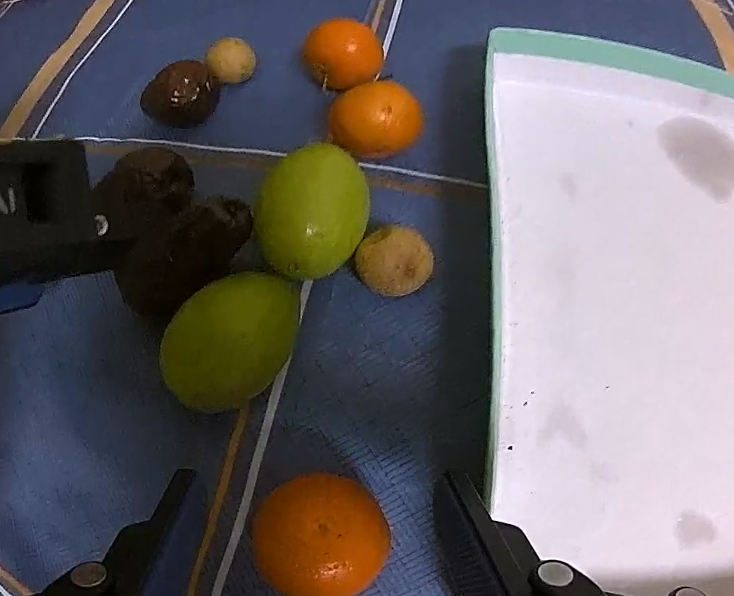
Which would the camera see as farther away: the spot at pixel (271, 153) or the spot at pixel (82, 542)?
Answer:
the spot at pixel (271, 153)
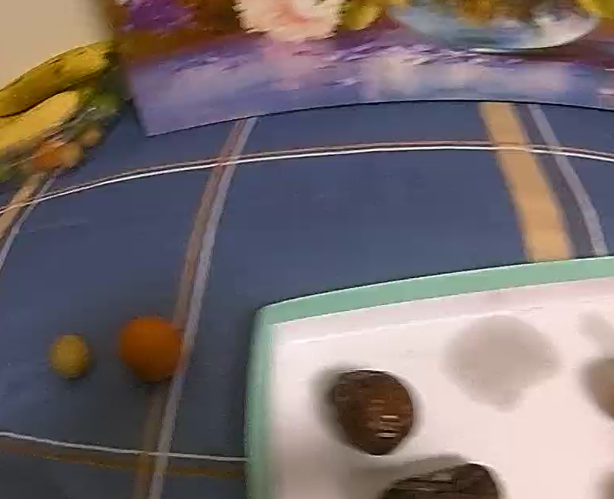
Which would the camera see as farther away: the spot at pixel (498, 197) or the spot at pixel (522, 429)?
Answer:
the spot at pixel (498, 197)
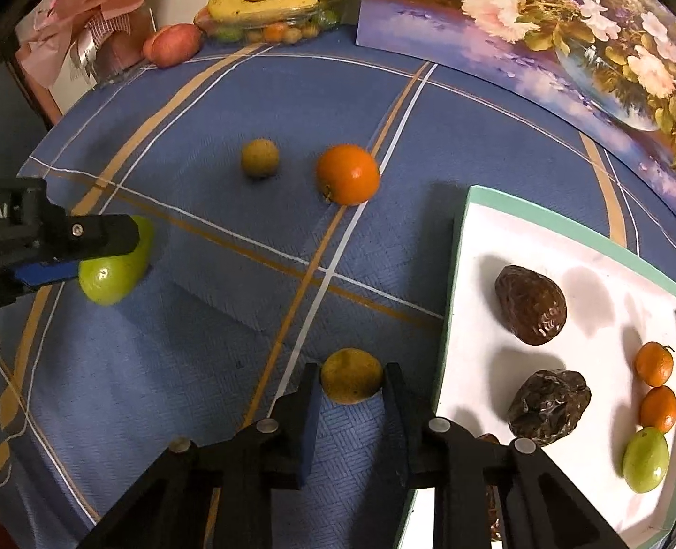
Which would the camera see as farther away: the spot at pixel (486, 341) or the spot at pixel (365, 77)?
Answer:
the spot at pixel (365, 77)
